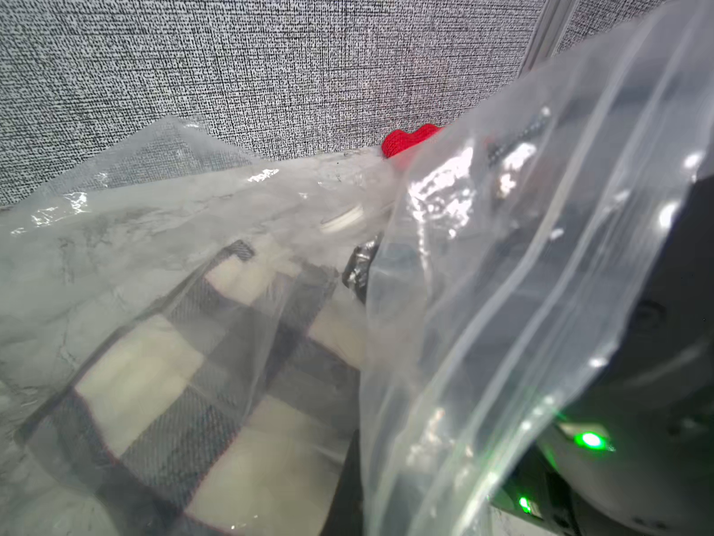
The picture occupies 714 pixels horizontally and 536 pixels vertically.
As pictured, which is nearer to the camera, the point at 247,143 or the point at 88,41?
the point at 88,41

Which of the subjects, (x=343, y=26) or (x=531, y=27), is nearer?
(x=343, y=26)

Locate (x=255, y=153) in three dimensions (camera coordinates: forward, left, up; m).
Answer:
(0.499, 0.166, 0.177)

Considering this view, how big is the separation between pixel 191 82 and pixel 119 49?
7.6 centimetres

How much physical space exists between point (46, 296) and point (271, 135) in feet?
1.132

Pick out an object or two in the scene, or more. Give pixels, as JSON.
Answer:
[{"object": "scarf", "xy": [146, 371]}]

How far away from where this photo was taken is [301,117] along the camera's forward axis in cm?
49.7

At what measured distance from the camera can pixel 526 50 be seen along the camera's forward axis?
23.50 inches

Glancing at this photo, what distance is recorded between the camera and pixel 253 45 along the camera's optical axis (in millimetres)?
411

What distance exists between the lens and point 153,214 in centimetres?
39.2

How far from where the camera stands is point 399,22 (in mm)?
468

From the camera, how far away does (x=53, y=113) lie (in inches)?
14.58

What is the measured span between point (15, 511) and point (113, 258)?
22.2 cm

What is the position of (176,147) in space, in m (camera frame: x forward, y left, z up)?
(0.443, 0.264, 0.165)

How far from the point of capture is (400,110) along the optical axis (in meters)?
0.564

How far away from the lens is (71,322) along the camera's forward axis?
0.960ft

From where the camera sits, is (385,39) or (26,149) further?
(385,39)

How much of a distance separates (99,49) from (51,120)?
104 millimetres
